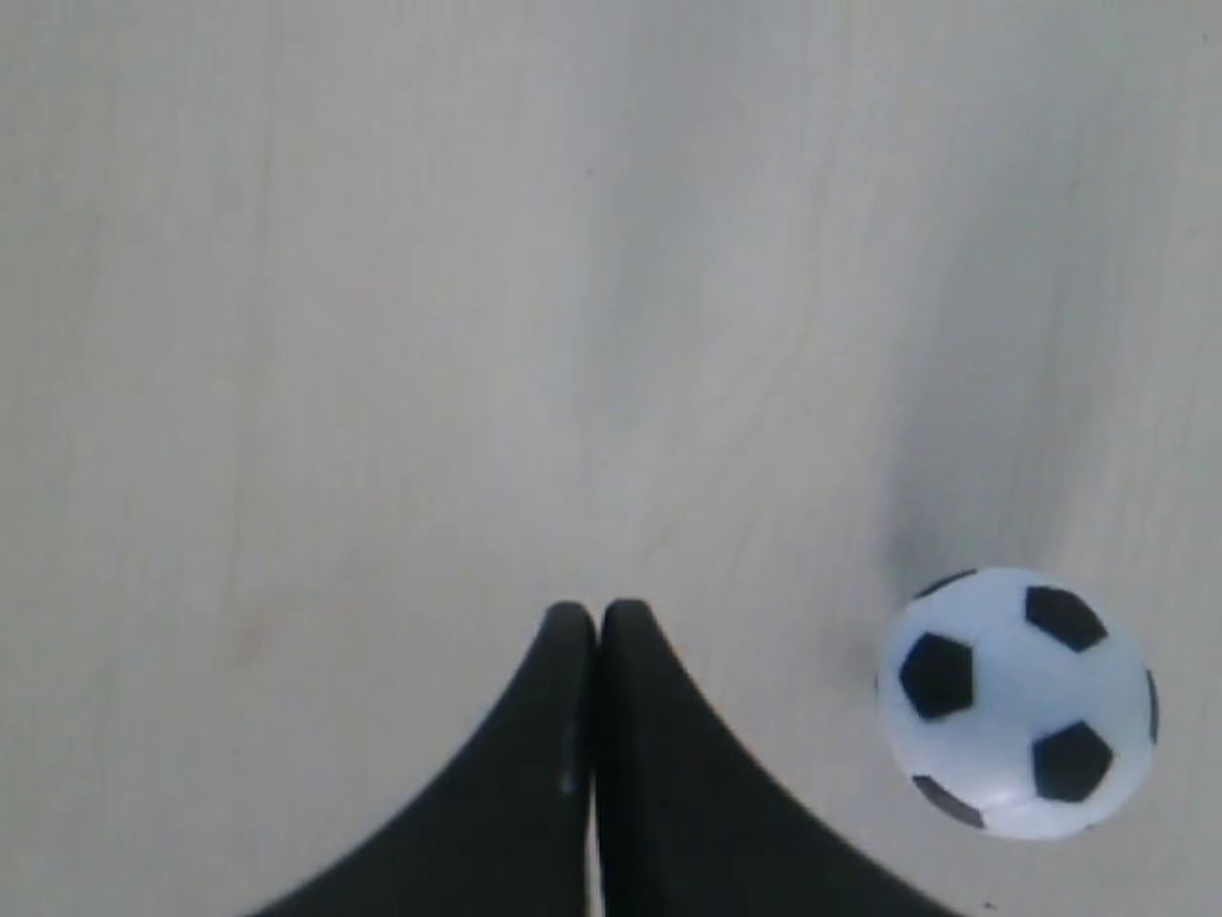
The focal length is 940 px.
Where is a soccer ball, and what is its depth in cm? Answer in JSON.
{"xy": [1016, 702], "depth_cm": 10.9}
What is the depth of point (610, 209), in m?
0.134
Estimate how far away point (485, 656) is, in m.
0.135
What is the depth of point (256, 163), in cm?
12.7
